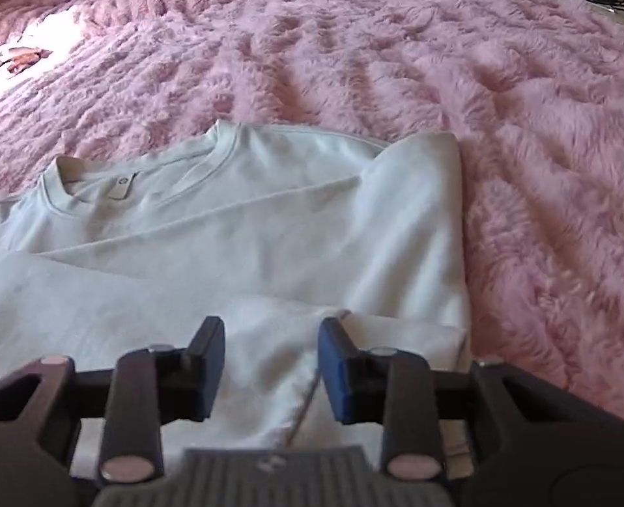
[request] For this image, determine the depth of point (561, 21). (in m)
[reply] 0.597 metres or so.
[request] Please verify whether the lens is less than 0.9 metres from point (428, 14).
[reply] yes
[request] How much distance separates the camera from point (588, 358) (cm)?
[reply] I'd estimate 17.8 centimetres.
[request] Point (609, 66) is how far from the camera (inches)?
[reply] The camera is 16.1 inches from point (609, 66).
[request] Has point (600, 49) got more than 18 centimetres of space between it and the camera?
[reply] yes
